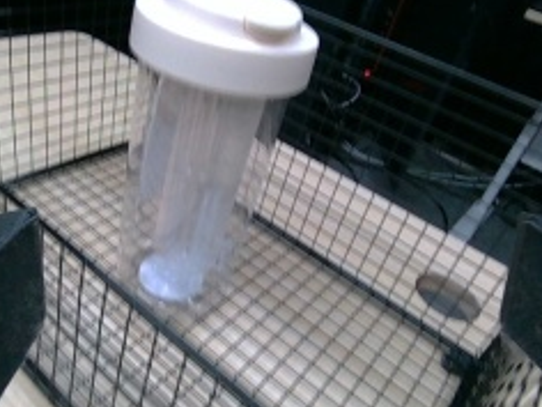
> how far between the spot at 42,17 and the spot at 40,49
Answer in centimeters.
about 81.5 centimeters
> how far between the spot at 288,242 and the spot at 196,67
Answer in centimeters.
about 21.4 centimeters
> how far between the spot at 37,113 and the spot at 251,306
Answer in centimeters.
about 28.6 centimeters
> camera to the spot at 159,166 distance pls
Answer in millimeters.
about 230 millimeters
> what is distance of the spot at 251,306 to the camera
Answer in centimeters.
about 31.7 centimeters
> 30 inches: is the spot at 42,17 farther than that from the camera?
yes
